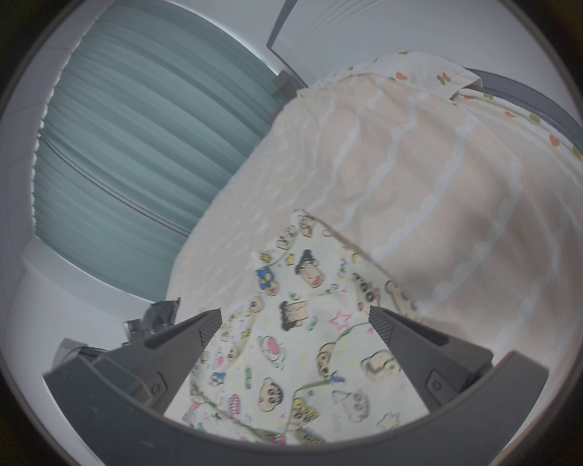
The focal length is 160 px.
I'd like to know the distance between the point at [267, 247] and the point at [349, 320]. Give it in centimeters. approx. 22.5 centimeters
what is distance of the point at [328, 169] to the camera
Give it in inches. approx. 10.6 inches
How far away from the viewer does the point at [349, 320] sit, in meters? approx. 0.164 meters
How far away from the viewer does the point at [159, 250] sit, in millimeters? approx. 1504 millimeters
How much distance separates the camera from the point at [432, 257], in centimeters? approx. 12.7 centimeters
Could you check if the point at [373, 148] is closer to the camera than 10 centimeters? no
